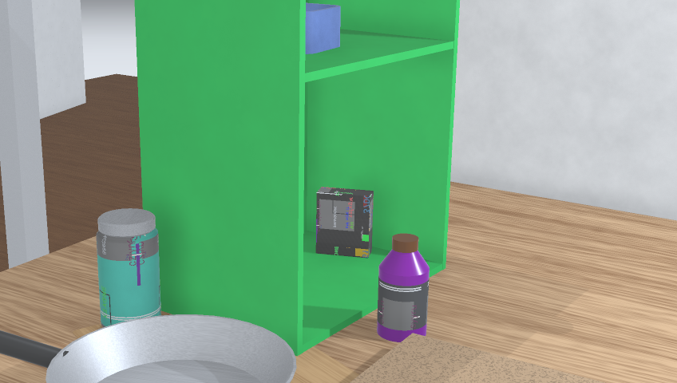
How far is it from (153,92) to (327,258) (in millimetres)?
367

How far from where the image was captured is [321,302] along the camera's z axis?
3.942ft

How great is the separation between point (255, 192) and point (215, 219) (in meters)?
0.072

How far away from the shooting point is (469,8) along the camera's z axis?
1.672 metres

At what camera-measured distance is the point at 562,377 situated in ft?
3.269

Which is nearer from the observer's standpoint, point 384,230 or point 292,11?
point 292,11

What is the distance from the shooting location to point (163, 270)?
1.174 m

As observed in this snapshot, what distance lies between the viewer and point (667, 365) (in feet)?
3.533

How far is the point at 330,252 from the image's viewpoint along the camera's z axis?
136.3 centimetres

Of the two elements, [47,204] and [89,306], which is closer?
[89,306]

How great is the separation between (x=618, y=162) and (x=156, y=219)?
0.808 meters

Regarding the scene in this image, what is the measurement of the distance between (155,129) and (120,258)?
0.505 ft

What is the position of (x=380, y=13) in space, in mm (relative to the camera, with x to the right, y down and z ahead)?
(56, -236, 1306)

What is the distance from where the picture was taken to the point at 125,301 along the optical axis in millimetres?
1105

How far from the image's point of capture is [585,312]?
3.982ft

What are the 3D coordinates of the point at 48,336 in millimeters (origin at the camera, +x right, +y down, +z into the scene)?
(-330, 165, 1119)

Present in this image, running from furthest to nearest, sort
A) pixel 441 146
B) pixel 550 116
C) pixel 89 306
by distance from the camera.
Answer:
pixel 550 116 → pixel 441 146 → pixel 89 306
